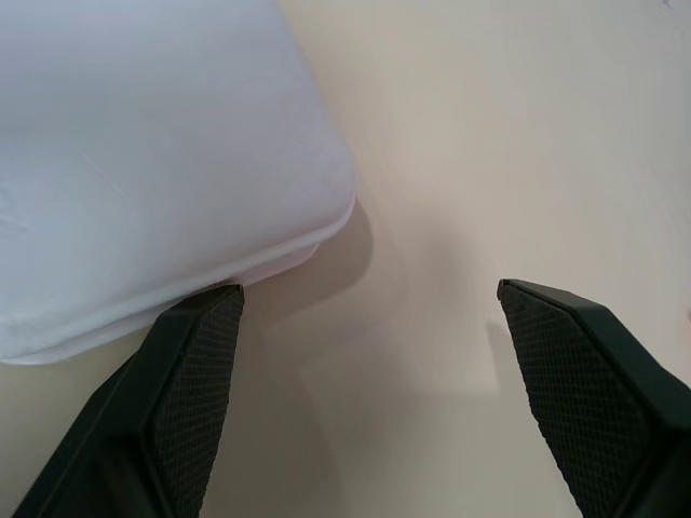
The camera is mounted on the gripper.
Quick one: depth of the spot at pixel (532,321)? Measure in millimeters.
Around 86 millimeters.
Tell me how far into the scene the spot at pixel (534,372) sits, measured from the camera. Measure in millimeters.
Around 85 millimeters.
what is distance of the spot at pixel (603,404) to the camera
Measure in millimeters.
Around 64 millimeters.
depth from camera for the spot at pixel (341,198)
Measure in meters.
Around 0.098 meters.
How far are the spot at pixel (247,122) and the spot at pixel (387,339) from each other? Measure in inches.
Around 2.5 inches.
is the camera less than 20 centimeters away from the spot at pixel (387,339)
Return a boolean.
True
